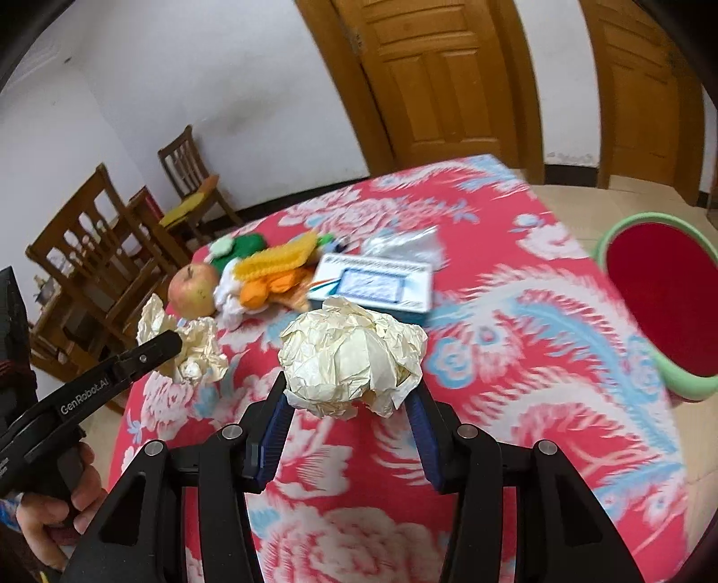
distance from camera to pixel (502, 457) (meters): 0.066
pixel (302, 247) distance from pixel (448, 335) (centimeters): 14.2
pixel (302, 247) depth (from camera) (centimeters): 23.8
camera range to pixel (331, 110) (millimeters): 1181
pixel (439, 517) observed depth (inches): 4.5
